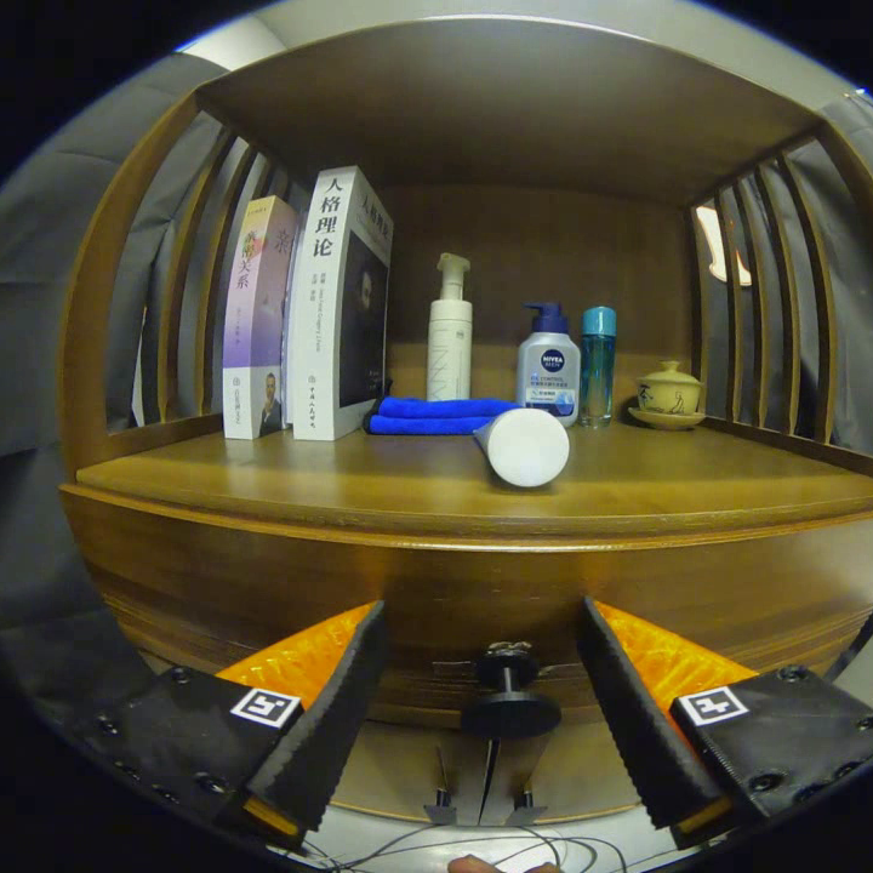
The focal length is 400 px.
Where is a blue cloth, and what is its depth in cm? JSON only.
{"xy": [381, 422], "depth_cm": 29.7}
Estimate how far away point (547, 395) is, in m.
0.361
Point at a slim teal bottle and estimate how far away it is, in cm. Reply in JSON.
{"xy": [597, 367], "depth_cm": 37.7}
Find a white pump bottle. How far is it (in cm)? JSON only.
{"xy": [451, 311], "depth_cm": 35.0}
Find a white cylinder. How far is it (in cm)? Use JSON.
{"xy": [521, 440], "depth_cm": 17.2}
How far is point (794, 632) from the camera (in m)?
0.147
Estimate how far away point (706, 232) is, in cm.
39.8
